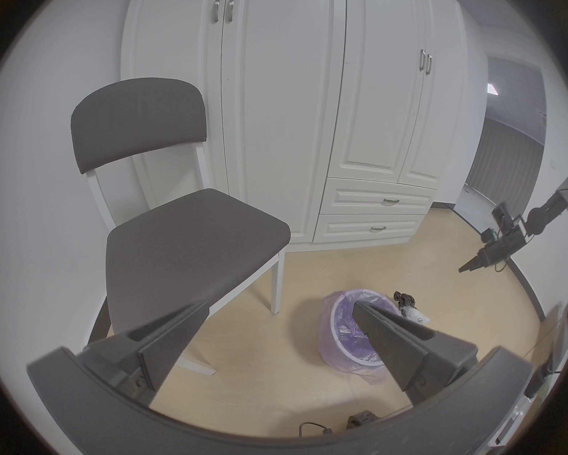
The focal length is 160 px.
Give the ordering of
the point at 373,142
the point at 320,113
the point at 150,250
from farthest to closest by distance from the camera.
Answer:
the point at 373,142
the point at 320,113
the point at 150,250

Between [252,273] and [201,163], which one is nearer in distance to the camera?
[252,273]

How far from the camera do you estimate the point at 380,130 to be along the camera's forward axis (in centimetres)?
52.6

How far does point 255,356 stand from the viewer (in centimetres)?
46.3

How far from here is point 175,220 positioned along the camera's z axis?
1.131 feet

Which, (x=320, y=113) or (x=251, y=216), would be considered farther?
(x=320, y=113)

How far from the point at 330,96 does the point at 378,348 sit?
64.6cm

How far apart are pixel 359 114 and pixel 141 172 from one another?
0.89 meters

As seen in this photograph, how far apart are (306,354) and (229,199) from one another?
23.44 inches

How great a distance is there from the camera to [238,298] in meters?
0.65

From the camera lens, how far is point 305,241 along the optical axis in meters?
0.84

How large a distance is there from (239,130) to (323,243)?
69.5 cm

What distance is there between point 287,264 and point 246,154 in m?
0.57

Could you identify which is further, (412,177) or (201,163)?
(412,177)

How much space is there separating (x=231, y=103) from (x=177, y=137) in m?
0.21

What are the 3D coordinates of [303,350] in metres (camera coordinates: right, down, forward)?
(0.073, 0.451, 0.495)

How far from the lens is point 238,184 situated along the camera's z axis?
1.982ft

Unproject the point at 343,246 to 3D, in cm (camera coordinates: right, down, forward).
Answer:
(36.1, 11.6, 92.8)

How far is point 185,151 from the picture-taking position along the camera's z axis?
48.6 centimetres

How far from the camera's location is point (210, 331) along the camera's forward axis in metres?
0.52

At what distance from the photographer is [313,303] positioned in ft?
2.15

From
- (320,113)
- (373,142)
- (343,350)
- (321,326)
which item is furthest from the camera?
(373,142)

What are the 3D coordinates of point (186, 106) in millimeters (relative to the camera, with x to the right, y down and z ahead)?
(-281, -348, 340)
